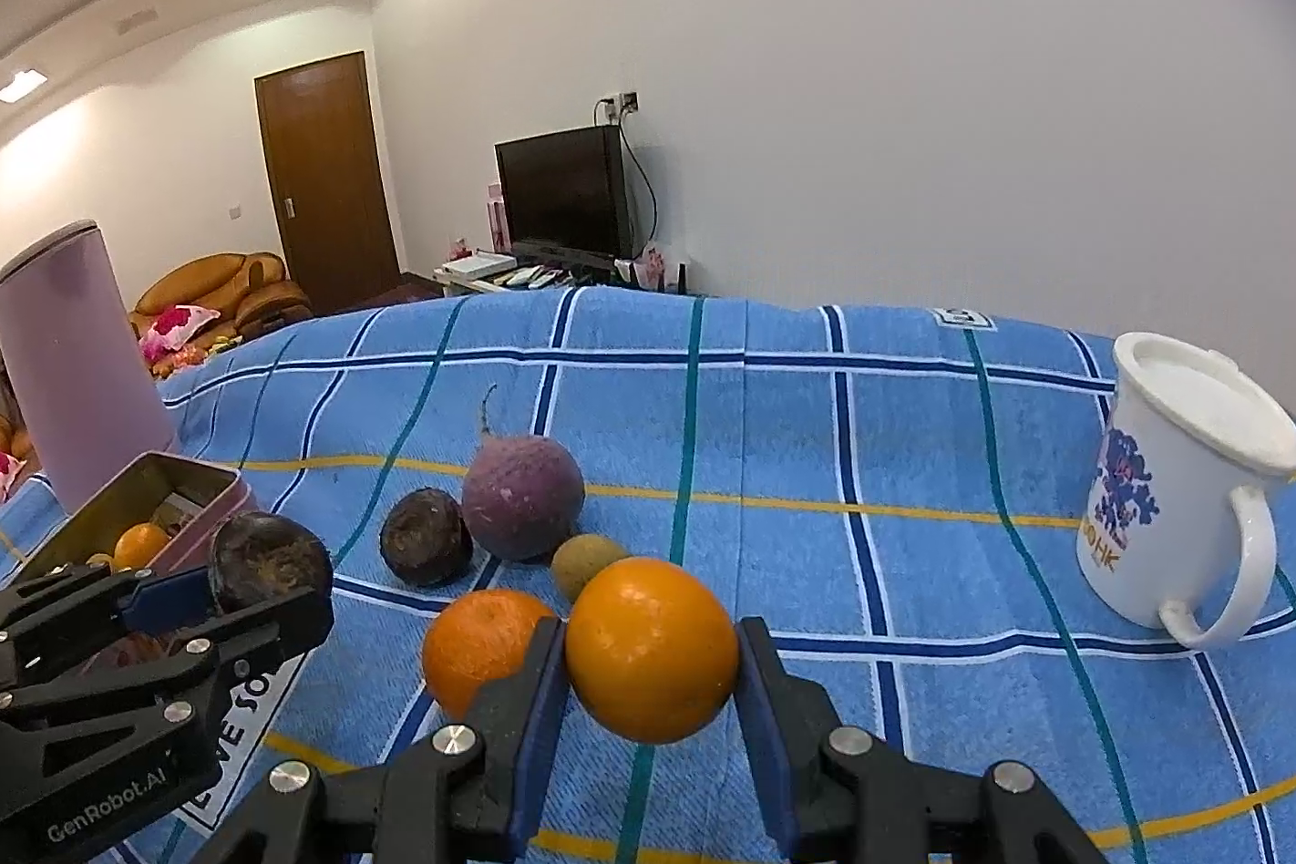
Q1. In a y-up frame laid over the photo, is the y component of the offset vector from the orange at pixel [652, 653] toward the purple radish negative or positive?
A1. Positive.

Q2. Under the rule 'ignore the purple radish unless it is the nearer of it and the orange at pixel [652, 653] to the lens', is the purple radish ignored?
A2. Yes.

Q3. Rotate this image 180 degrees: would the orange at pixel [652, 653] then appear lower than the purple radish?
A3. No.

